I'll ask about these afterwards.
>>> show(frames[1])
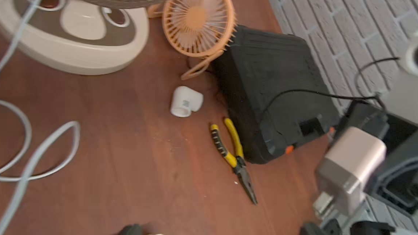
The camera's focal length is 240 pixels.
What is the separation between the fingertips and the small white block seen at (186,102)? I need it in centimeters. 31.9 cm
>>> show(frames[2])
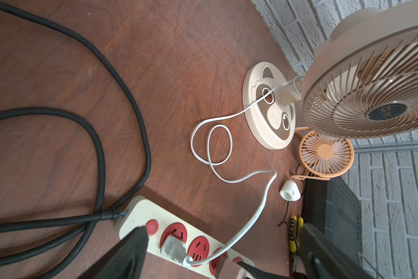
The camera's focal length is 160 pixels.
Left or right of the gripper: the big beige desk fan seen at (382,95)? right
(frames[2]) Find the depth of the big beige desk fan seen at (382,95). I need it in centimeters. 23.0 cm
